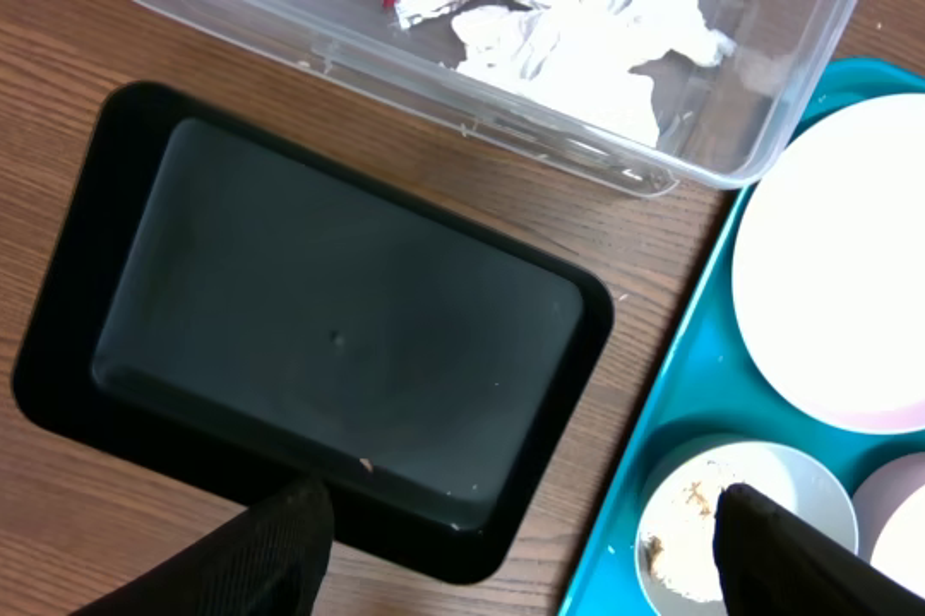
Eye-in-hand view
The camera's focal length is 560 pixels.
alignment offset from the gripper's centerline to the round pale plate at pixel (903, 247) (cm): 22 to the right; 4 down
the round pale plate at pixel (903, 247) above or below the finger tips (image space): above
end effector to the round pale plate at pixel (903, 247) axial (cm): 23
